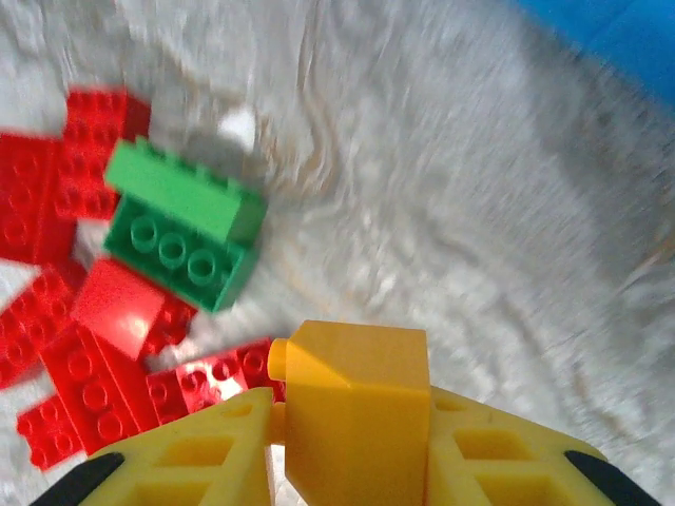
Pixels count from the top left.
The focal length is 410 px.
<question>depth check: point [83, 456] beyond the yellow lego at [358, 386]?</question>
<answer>yes</answer>
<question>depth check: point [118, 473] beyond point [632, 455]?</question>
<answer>no</answer>
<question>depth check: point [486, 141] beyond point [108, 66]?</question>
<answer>no</answer>
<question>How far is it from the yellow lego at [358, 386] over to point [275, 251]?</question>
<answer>roughly 13.6 cm</answer>
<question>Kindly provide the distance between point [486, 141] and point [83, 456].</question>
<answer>roughly 25.6 cm</answer>
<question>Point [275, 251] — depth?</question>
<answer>roughly 19.9 cm</answer>
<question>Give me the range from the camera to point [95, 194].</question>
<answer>roughly 19.2 cm</answer>
